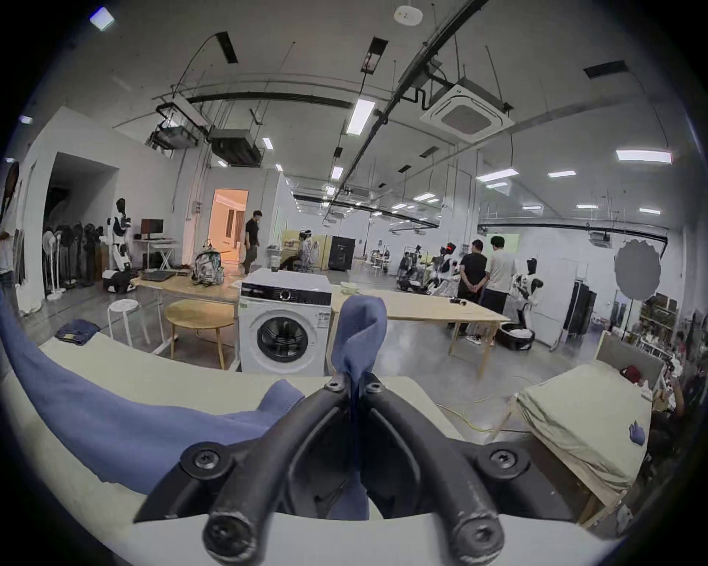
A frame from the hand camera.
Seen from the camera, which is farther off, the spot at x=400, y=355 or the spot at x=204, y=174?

I think the spot at x=204, y=174.

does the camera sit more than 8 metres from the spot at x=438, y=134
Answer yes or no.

no

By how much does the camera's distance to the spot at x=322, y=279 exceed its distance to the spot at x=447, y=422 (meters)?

The spot at x=322, y=279 is 1.0 metres farther back.

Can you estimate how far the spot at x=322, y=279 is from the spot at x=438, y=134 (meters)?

It's about 6.4 metres.

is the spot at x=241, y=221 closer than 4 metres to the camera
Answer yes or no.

no

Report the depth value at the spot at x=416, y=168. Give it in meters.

About 7.9 metres from the camera.

